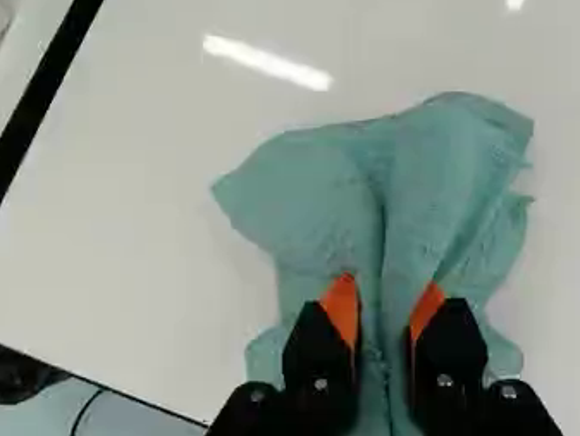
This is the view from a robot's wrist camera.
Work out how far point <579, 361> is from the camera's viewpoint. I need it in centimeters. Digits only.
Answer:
19
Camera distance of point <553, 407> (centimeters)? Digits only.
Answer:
19
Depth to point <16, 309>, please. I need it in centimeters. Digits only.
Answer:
28
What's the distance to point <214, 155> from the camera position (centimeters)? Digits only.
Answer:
27
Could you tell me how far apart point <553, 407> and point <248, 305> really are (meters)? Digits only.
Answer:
0.17
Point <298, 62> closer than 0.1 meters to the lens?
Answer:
no
